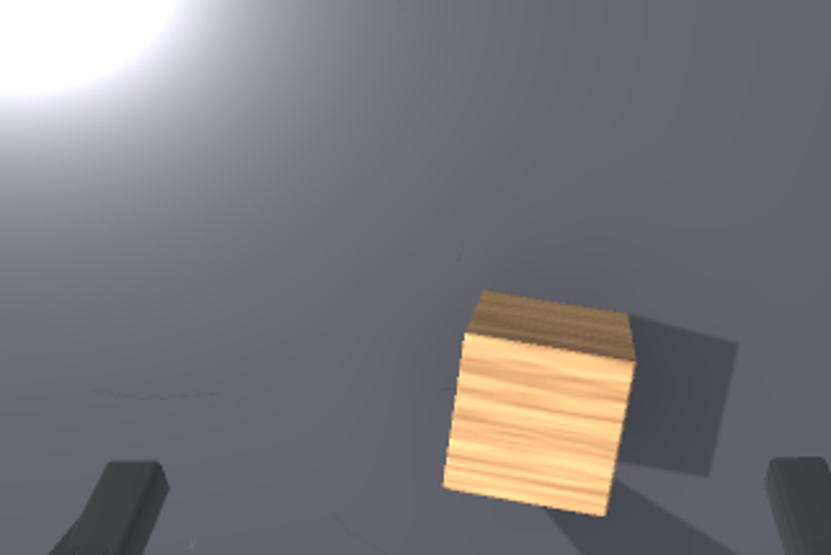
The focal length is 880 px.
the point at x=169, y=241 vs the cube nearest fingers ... the cube
